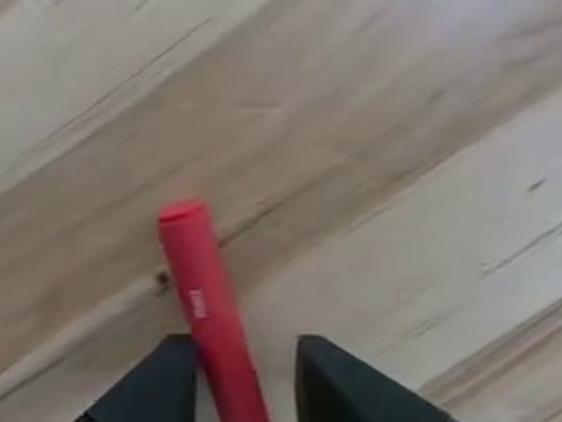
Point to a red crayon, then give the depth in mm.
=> 203,281, 93mm
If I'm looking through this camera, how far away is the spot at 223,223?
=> About 97mm from the camera.
